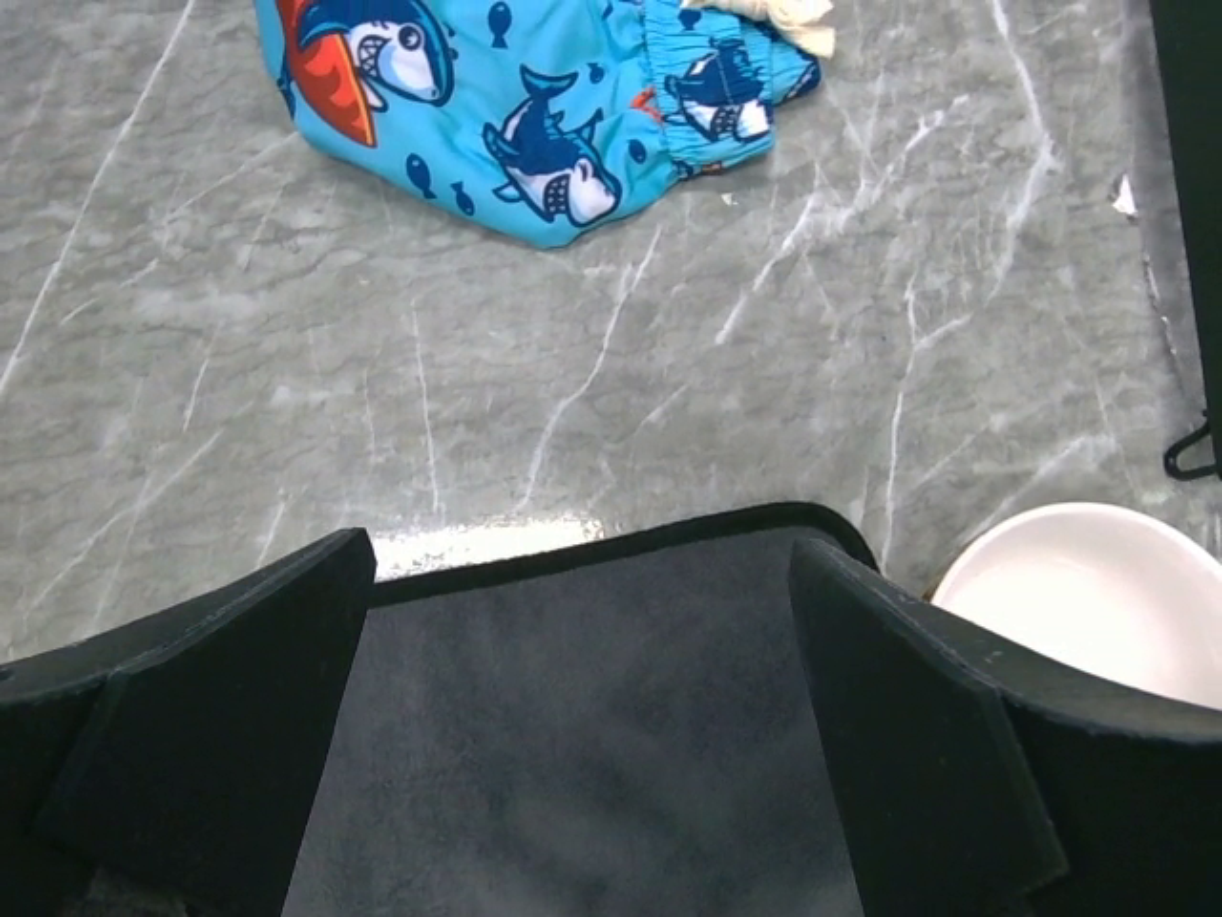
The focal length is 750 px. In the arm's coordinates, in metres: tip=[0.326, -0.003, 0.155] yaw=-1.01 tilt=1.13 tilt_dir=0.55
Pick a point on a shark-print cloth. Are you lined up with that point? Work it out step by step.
Shark-print cloth: pixel (541, 119)
Where the gripper would land, going straight down: (583, 600)
Offset right in the image ≈ -0.021 m
Offset up in the image ≈ 0.192 m
Image right, in the arm's axes = (cos(yaw), sin(yaw)) = (cos(-1.01), sin(-1.01)) = (0.532, -0.847)
Image up, in the arm's axes = (-sin(yaw), cos(yaw)) = (0.847, 0.532)
Move = offset right × image right + offset up × image up = -0.021 × (0.532, -0.847) + 0.192 × (0.847, 0.532) = (0.151, 0.120) m
New position = tip + move = (0.326, -0.003) + (0.151, 0.120) = (0.477, 0.117) m
Length of the move = √(0.151² + 0.120²) = 0.193 m
Lined up (within 0.02 m)? 0.193 ≥ 0.02, so no
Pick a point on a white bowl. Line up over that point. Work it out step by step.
White bowl: pixel (1093, 583)
Where the gripper would land, going straight down: (583, 600)
Offset right in the image ≈ 0.179 m
Offset up in the image ≈ 0.005 m
Image right, in the arm's axes = (cos(yaw), sin(yaw)) = (cos(-1.01), sin(-1.01)) = (0.532, -0.847)
Image up, in the arm's axes = (-sin(yaw), cos(yaw)) = (0.847, 0.532)
Move = offset right × image right + offset up × image up = 0.179 × (0.532, -0.847) + 0.005 × (0.847, 0.532) = (0.099, -0.149) m
New position = tip + move = (0.326, -0.003) + (0.099, -0.149) = (0.425, -0.152) m
Length of the move = √(0.099² + (-0.149)²) = 0.179 m
Lined up to begin with (within 0.02 m)? 0.179 ≥ 0.02, so no
